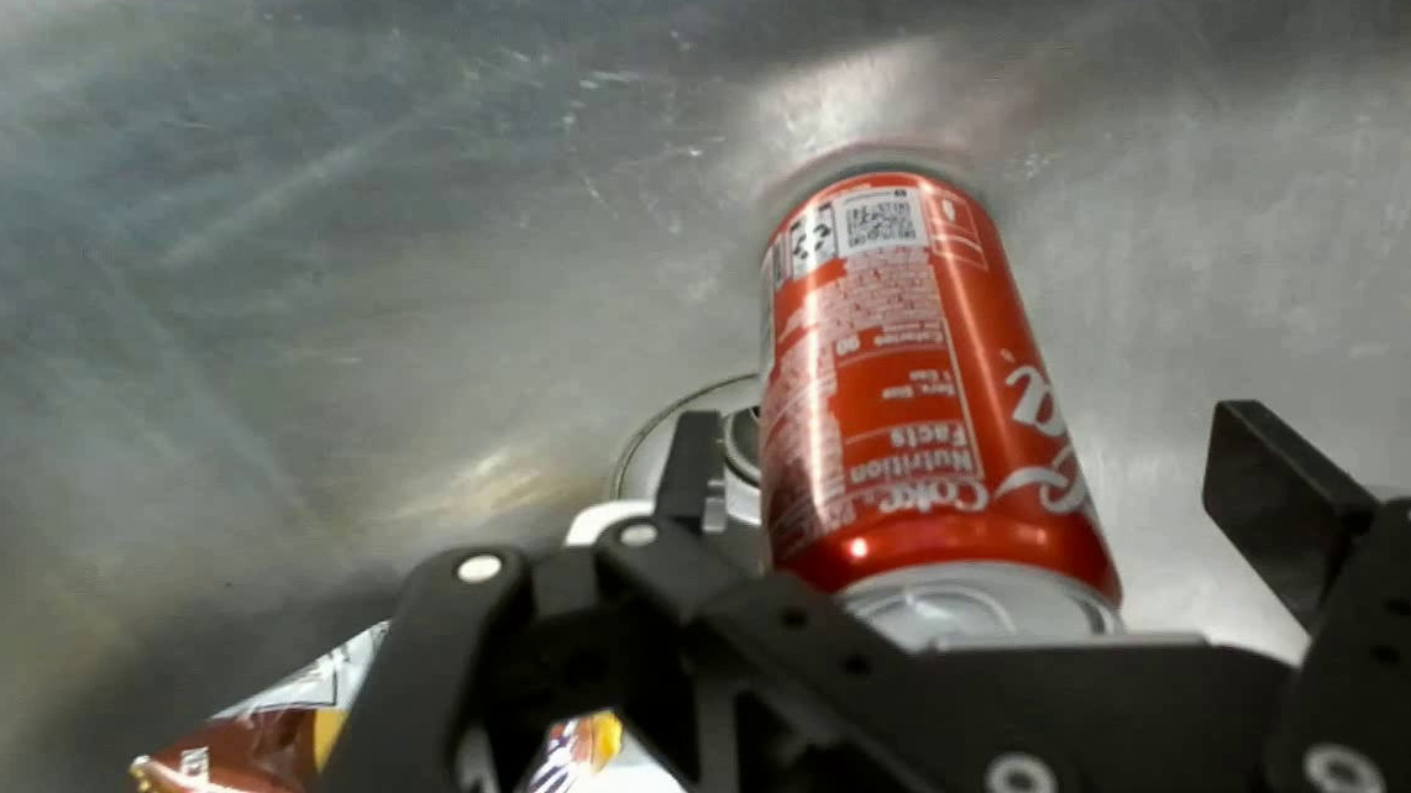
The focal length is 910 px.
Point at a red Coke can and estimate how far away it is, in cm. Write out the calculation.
Location: (886, 373)
Opposite edges: (760, 481), (1049, 380)
Span in pixels = sqrt((1049 - 760)^2 + (481 - 380)^2) = 306 px
Real span: about 5.2 cm
Distance = focal length * real span / span in pixels = 910 * 5.2 / 306 = 15.5 cm
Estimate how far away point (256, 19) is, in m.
0.155
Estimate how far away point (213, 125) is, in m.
0.166
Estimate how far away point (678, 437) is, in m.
0.144
